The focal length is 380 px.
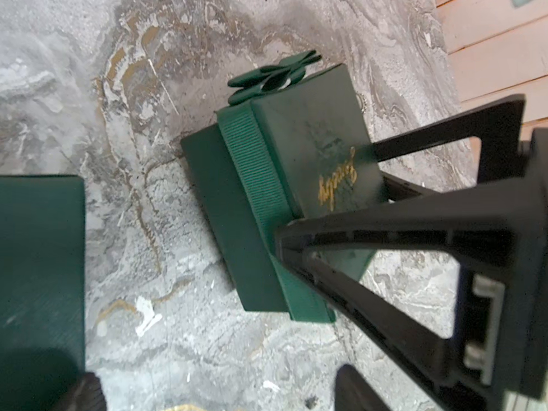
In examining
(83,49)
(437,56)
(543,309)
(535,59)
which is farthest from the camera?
(535,59)

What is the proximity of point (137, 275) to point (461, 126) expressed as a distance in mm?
155

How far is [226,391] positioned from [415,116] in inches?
12.65

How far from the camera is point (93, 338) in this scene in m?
0.132

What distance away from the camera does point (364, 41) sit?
334mm

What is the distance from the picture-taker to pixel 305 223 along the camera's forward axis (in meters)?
0.136

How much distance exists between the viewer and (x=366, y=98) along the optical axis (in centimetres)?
32.4

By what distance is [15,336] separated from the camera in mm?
83

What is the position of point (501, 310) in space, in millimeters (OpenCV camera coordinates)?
(53, 23, 102)

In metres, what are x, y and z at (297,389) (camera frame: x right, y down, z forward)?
(0.010, 0.091, 0.215)

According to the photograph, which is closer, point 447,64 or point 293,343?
point 293,343

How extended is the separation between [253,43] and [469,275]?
0.540 ft

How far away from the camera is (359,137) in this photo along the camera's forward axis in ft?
0.666

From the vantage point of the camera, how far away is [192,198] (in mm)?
172

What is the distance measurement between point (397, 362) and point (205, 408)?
0.083 meters

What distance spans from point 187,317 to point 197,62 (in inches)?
4.50

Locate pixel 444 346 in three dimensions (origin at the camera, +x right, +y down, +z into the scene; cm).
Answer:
(4.9, 3.8, 12.4)

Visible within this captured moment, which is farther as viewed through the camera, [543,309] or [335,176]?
[335,176]

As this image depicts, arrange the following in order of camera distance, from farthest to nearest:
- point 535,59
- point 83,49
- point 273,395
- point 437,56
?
1. point 535,59
2. point 437,56
3. point 273,395
4. point 83,49

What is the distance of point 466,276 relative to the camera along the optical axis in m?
0.110

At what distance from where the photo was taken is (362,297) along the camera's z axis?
135mm

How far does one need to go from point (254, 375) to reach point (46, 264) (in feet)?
0.421
